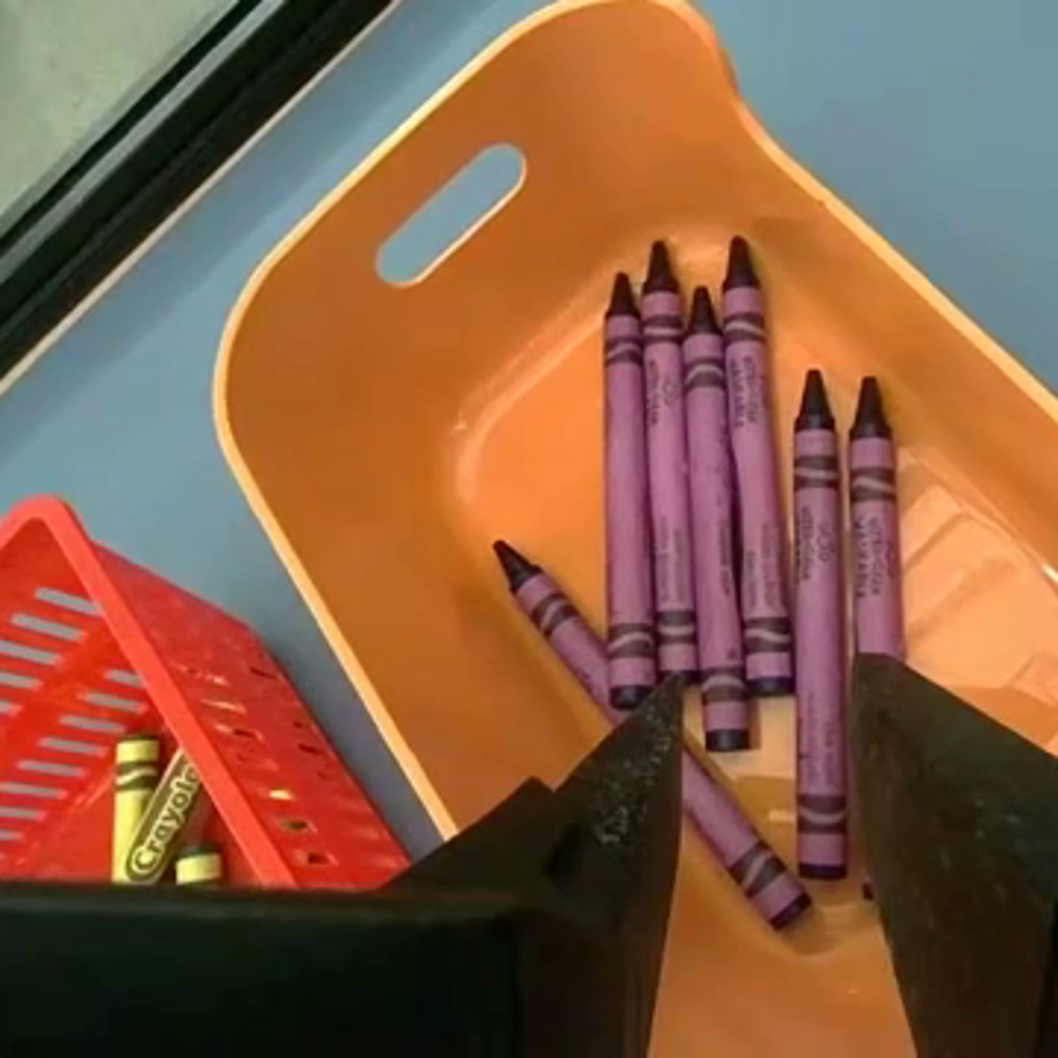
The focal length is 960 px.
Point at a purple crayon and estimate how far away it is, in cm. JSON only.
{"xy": [747, 377], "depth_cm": 18.5}
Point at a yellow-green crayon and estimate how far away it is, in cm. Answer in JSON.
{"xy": [171, 809], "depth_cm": 20.3}
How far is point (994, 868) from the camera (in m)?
0.067
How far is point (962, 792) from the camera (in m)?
0.073
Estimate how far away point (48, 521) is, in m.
0.170
